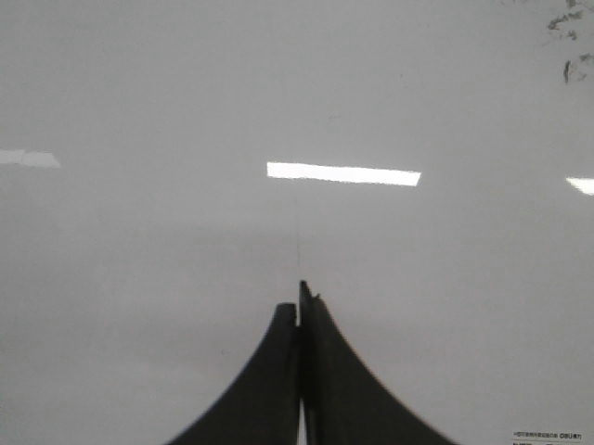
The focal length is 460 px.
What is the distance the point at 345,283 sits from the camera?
1.012 ft

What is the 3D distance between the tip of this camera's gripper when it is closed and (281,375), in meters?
0.037

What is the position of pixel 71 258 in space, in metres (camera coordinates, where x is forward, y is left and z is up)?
(0.319, 0.155, -0.032)

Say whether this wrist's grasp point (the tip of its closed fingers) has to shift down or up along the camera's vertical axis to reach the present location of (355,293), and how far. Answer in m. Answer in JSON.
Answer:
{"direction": "down", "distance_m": 0.023}

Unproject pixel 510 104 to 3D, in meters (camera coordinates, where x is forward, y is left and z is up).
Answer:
(0.309, -0.145, 0.072)

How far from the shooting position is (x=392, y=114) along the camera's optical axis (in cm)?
30.9

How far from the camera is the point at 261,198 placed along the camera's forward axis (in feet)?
1.019

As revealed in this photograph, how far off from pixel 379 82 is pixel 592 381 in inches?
9.63

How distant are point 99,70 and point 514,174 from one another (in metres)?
0.290

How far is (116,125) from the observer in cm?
31.5

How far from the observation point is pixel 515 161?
0.308 meters

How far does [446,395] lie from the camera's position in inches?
12.08

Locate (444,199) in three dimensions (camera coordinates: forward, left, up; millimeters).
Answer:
(308, -101, 8)

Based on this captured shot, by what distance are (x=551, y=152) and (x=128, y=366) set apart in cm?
32.3

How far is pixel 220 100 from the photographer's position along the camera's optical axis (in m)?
0.311

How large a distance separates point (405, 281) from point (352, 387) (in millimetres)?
242

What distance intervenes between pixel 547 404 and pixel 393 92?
232mm

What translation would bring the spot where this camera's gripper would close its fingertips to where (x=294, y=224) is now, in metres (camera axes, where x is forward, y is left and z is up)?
(0.193, 0.003, 0.023)

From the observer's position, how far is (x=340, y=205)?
0.309 metres

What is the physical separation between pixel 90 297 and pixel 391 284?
0.679 ft

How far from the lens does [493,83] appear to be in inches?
12.18

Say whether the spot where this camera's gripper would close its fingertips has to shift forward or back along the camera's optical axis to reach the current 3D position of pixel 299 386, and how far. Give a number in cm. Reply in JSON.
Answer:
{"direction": "back", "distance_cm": 3.0}
